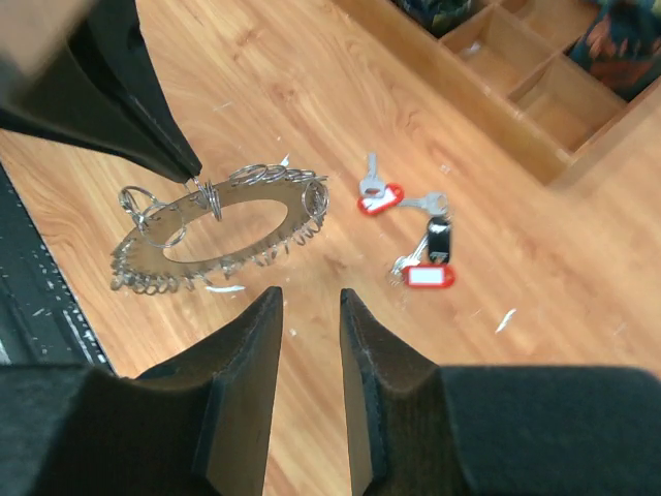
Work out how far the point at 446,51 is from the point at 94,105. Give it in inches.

Roughly 14.3 in.

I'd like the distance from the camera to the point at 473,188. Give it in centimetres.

Roughly 39.5 cm.

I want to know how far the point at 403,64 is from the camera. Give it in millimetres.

Roughly 443 mm.

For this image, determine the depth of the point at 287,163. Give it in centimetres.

Roughly 39.8 cm.

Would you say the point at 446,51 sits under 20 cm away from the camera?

No.

